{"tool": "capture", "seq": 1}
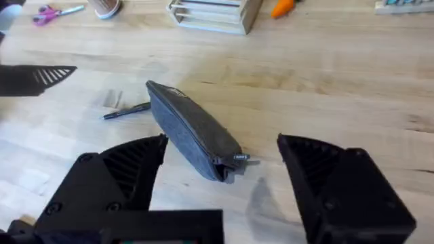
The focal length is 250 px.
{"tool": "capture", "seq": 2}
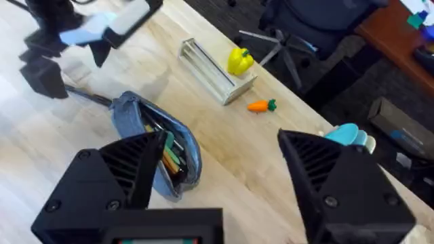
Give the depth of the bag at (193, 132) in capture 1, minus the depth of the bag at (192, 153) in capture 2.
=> -84 mm
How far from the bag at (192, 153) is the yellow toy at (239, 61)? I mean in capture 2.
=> 242 mm
